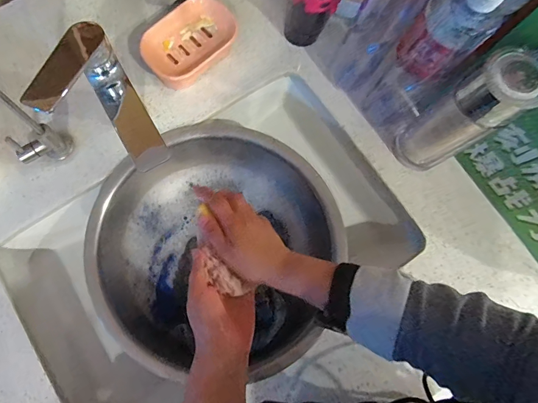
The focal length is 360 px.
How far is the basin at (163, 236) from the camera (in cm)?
53.8
